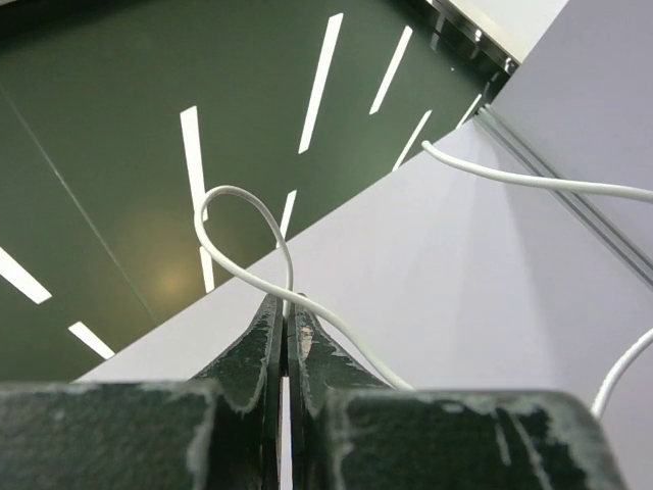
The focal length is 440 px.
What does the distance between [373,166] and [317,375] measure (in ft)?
4.955

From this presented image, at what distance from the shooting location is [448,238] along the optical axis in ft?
2.812

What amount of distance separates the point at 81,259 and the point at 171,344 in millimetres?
554

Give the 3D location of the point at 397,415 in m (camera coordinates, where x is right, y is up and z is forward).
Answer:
(0.005, -0.012, 0.032)

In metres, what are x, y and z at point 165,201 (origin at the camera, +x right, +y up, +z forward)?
(-0.399, 0.107, 1.064)

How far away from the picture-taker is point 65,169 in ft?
2.838

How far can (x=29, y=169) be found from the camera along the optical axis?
818 mm

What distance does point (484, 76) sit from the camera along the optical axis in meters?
1.348

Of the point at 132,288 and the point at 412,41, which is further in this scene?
the point at 412,41

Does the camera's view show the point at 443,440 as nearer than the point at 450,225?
Yes

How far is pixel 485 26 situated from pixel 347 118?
0.442 meters

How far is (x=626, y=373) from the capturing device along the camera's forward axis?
0.841 metres

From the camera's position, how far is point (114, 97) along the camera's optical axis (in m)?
0.867

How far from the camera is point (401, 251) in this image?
0.828 m

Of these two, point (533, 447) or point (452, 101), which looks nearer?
point (533, 447)

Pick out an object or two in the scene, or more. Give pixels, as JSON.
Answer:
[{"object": "white cable", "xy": [245, 240]}]

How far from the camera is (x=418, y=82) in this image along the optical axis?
1.475 metres

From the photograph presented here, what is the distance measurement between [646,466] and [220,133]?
107.4cm
